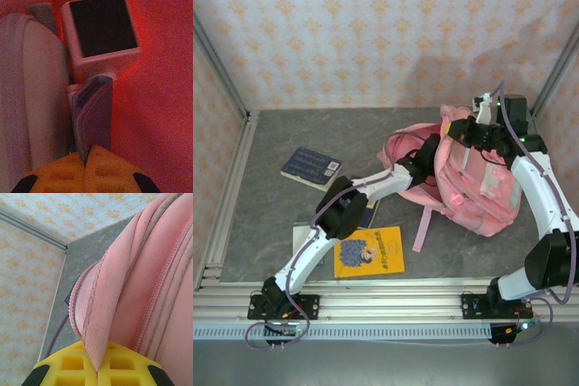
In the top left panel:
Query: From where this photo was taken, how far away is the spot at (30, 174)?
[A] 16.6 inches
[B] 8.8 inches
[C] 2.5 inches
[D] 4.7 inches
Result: C
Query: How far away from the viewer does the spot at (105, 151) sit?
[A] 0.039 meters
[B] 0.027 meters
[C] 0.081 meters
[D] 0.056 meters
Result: C
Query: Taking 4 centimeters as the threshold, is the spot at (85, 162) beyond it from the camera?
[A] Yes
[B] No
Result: A
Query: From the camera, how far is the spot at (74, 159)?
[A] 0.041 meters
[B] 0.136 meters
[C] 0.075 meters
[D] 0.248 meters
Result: C
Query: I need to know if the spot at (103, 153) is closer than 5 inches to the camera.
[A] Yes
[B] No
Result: A
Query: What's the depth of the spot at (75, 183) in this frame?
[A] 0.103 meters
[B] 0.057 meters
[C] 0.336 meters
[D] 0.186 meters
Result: B
